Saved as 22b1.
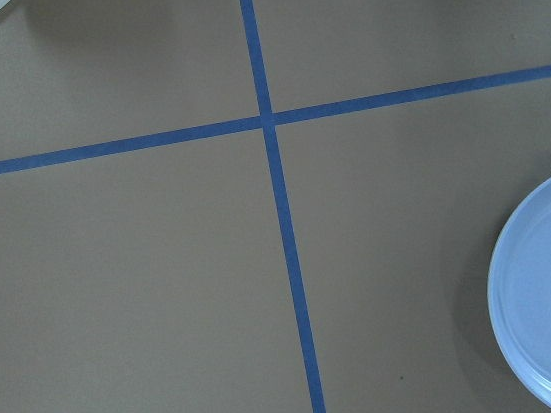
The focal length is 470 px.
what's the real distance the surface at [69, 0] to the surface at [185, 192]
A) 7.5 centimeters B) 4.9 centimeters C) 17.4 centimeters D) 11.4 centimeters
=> C
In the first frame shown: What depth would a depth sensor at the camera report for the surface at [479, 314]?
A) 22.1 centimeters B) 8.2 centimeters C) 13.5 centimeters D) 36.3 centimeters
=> D
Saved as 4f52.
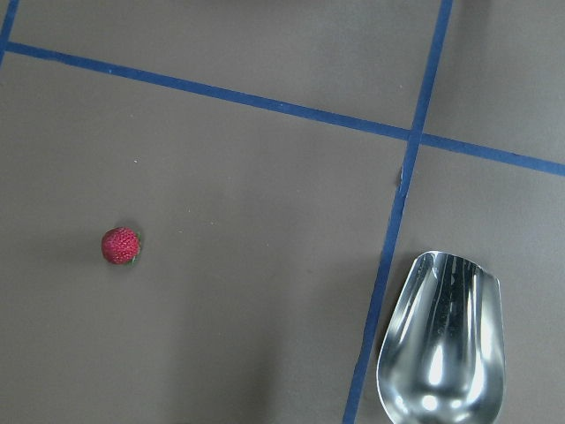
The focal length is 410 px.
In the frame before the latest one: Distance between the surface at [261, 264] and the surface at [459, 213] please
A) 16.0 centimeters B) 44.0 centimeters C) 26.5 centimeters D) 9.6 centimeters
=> A
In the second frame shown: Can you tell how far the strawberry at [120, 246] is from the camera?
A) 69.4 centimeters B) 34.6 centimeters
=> B
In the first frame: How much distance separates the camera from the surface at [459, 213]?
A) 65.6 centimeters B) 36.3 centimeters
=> B
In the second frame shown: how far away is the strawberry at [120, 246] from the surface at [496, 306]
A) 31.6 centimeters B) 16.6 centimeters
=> A
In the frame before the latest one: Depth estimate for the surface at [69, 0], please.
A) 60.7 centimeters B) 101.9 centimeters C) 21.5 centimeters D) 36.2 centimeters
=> D
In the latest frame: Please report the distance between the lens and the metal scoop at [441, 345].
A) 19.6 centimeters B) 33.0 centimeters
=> B
